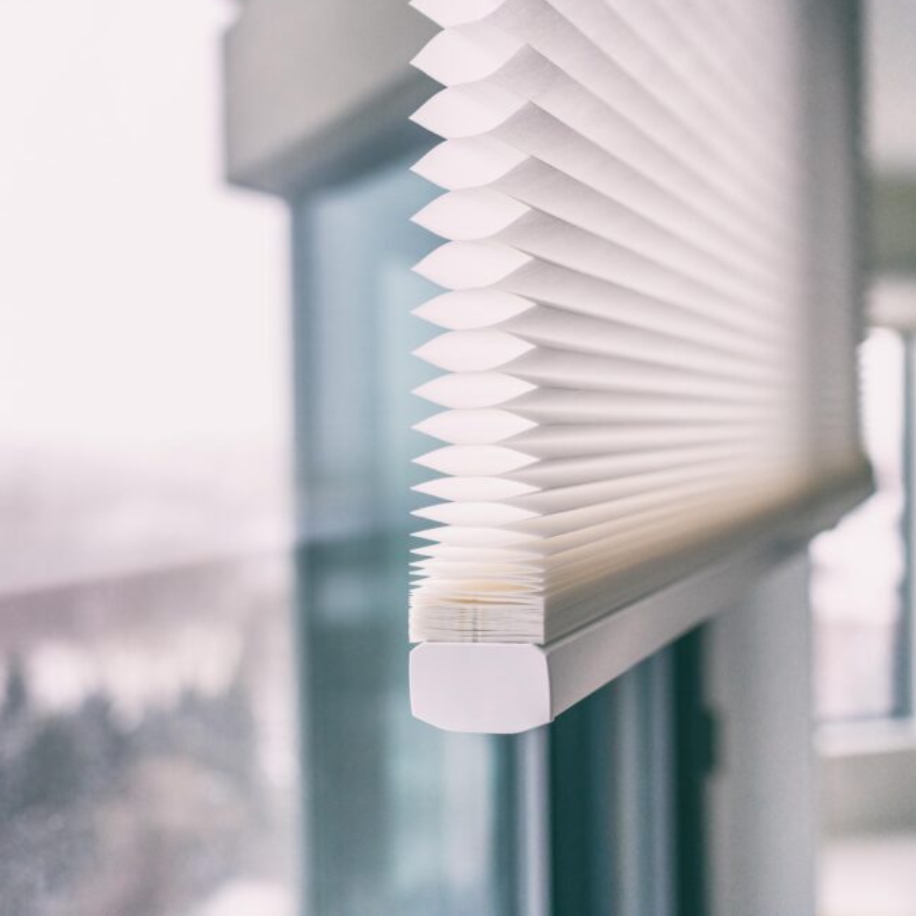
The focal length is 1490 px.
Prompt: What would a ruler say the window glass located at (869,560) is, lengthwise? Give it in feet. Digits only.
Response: 4.3

